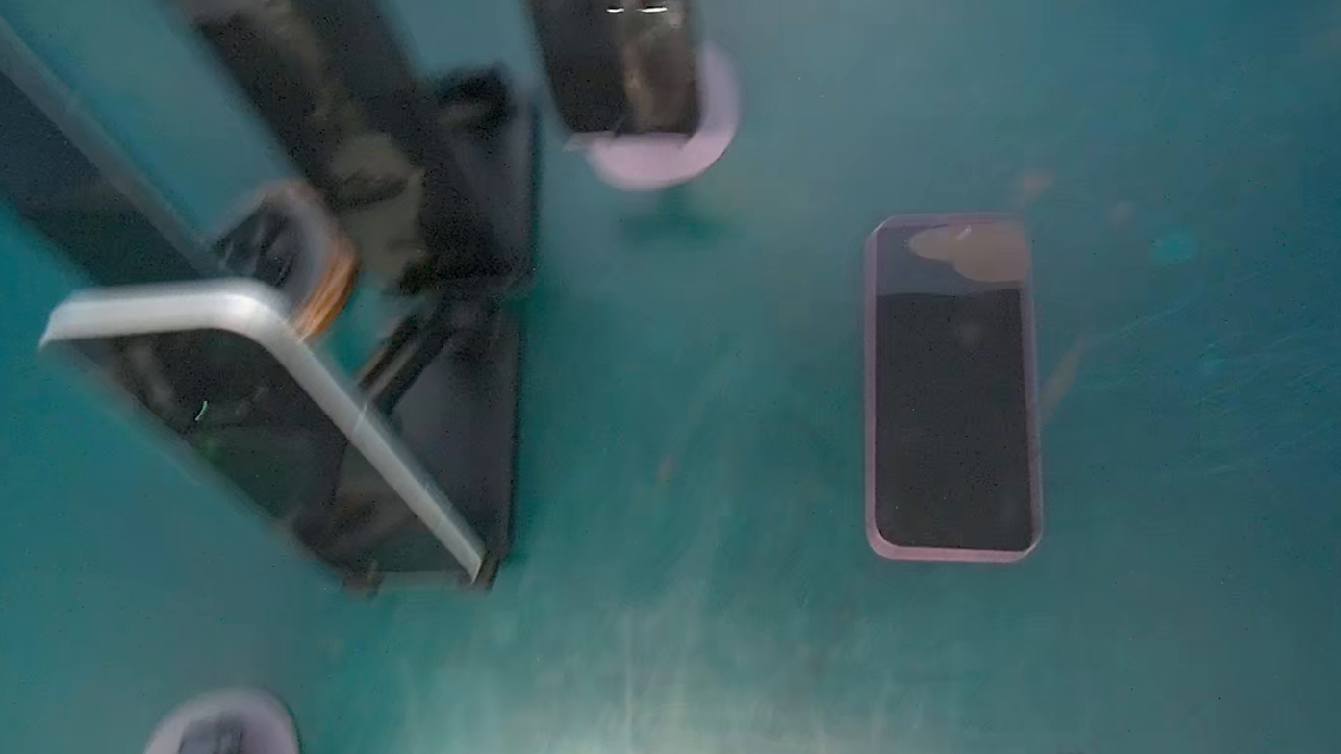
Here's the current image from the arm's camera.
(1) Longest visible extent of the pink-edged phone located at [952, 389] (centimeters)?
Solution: 15.4 cm
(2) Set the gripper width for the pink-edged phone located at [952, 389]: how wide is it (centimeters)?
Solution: 7.6 cm
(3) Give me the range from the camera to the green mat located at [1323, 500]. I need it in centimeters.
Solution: 26.7 cm
